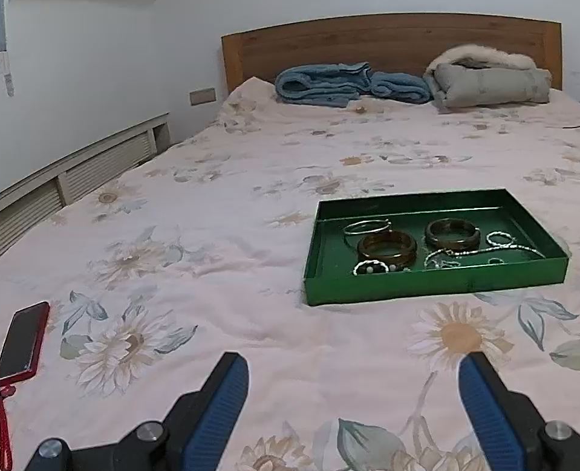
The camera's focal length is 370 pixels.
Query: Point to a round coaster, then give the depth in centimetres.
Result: I'd need a view that shows the round coaster, and this one doesn't.
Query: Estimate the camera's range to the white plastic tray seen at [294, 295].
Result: The camera can't see the white plastic tray from here.
Query: Work out how far the shallow green tray seen at [435, 282] is from the camera's viewpoint.
Result: About 36.0 cm.
Query: Say whether pixel [364, 466] is located less than 10 cm from the camera that shot this.
Result: No.
Query: How far into the scene is pixel [173, 311], counting from the camera?
Result: About 43.2 cm.
